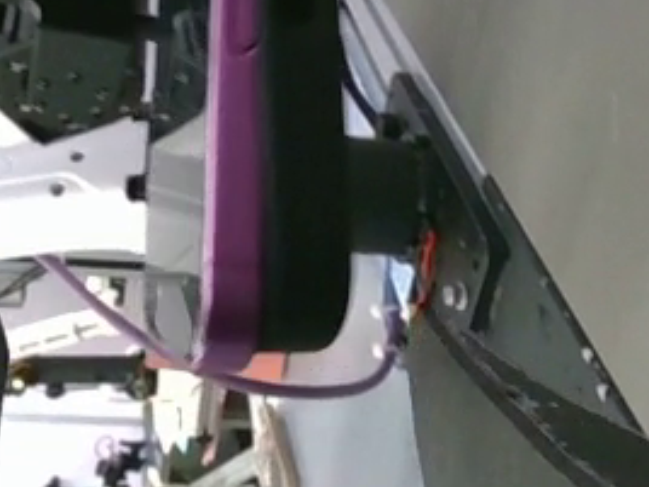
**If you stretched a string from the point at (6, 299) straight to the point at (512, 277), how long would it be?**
Approx. 57.0 centimetres.

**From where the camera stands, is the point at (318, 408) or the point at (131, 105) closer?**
The point at (131, 105).

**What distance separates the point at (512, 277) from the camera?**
Approx. 41.5 centimetres.

